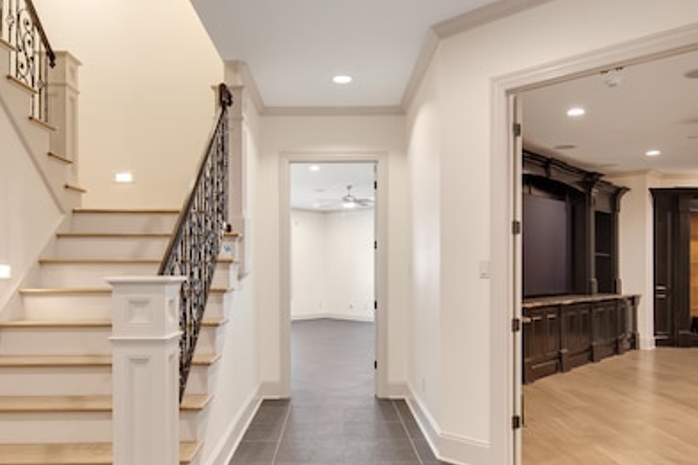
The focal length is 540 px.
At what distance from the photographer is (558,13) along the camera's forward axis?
3.25 meters

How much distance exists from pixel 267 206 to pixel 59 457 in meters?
3.24

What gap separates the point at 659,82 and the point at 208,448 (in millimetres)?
4545

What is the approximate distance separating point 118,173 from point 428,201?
3.19 meters

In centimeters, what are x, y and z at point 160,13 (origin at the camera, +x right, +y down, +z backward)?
(-192, -222, -560)

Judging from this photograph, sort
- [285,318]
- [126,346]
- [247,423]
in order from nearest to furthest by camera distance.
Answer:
1. [126,346]
2. [247,423]
3. [285,318]

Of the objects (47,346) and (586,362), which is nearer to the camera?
(47,346)

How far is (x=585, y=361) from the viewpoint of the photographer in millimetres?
7361

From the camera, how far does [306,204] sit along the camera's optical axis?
13679 millimetres

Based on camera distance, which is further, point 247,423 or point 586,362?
point 586,362

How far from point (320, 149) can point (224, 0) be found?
7.32 ft

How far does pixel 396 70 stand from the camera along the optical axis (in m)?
4.51

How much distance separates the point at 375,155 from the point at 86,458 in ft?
12.6

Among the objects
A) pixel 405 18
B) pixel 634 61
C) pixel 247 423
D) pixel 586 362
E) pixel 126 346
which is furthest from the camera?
pixel 586 362

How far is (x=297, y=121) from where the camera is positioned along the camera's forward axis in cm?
550

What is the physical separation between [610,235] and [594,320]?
1.91 m

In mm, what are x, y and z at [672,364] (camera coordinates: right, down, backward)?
(4388, 1812, -7408)

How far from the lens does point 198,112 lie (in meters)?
5.55

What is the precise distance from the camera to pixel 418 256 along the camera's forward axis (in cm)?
479

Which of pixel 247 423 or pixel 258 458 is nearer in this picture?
pixel 258 458

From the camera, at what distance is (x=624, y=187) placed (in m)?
8.96

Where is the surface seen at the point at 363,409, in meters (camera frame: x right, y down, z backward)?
(0.13, 1.65, -4.98)

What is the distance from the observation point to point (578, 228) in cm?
812
